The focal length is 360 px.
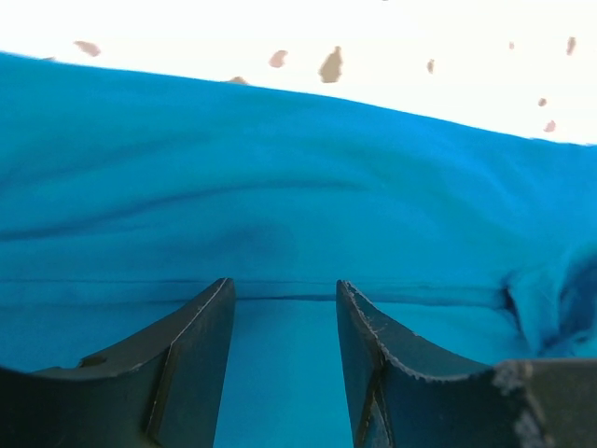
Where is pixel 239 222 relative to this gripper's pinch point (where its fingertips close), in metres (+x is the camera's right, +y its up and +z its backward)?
(-0.024, 0.027, -0.031)

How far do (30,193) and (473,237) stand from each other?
0.806 feet

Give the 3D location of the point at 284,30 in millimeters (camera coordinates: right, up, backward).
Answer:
(-10, 103, -190)

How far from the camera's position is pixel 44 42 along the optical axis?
0.146m

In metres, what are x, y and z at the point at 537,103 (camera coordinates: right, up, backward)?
(0.180, 0.096, -0.277)

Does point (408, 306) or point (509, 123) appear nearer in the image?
point (408, 306)

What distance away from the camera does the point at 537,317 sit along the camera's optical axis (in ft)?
0.874

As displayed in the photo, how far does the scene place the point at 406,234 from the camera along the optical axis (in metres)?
0.222

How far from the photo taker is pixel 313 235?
0.196 metres

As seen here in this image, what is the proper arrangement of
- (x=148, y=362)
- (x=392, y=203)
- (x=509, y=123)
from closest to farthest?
(x=148, y=362) → (x=392, y=203) → (x=509, y=123)

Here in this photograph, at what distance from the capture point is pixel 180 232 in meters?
0.168

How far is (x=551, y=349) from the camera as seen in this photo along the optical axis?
26.2 centimetres

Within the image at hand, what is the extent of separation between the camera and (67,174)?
0.147 metres

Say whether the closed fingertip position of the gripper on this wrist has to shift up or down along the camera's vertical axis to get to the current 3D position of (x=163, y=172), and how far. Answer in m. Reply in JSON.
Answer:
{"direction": "up", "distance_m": 0.049}

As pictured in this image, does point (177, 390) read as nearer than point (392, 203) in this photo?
Yes

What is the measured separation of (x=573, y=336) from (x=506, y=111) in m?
0.172

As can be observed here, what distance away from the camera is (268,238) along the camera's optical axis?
7.32 inches

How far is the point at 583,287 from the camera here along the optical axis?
0.933 feet

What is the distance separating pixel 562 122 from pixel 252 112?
10.29 inches

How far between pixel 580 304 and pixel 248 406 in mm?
261

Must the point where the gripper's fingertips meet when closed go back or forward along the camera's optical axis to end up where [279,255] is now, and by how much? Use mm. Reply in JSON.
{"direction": "forward", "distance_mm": 41}

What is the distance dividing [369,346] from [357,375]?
1.8 centimetres

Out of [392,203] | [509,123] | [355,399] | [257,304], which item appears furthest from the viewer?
[509,123]

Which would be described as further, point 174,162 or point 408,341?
point 174,162

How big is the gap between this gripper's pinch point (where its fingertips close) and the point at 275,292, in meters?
0.042

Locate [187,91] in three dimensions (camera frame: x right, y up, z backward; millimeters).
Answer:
(-53, 62, -166)

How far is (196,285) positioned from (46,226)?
0.066 meters
